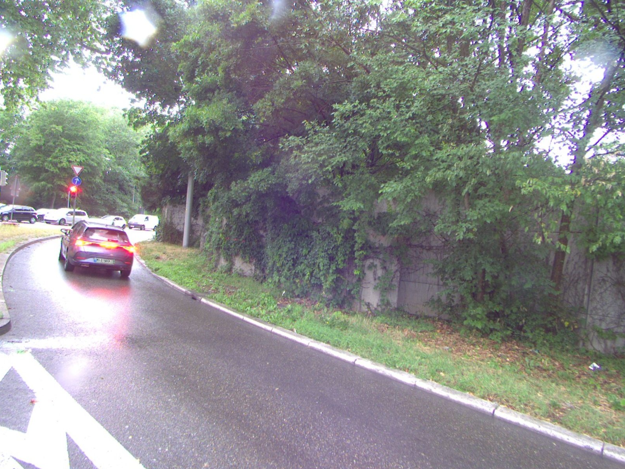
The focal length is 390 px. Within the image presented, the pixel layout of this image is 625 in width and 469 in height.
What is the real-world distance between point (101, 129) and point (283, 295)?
56420 mm

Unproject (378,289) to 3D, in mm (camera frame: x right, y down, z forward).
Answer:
(1581, 1285, 9332)

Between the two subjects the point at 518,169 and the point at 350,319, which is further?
the point at 350,319

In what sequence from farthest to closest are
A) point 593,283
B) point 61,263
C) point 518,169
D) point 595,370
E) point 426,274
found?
point 61,263 > point 426,274 > point 593,283 > point 595,370 > point 518,169

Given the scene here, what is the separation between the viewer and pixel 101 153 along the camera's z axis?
54.5 metres

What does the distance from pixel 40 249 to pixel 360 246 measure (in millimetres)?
14014

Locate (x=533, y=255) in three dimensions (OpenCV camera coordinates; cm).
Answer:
(410, 39, 740)

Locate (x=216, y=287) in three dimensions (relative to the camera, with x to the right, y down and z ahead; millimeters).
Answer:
(-2751, 1452, 10872)

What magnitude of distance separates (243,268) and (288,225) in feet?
12.9

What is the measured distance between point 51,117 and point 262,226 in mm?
54985

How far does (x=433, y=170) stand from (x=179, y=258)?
13.1 m

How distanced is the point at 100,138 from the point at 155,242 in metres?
39.4

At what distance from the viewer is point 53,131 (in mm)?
50781

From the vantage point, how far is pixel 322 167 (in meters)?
7.20

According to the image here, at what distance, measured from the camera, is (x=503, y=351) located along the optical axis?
22.6ft

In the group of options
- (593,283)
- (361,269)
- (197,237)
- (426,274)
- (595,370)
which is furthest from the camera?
(197,237)

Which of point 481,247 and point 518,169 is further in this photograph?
point 481,247

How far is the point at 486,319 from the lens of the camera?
7.69m

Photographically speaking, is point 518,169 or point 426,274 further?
point 426,274

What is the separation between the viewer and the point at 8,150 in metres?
56.5

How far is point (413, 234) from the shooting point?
28.8 feet

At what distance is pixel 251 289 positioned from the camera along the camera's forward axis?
34.2 feet

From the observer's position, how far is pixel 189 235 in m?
22.0
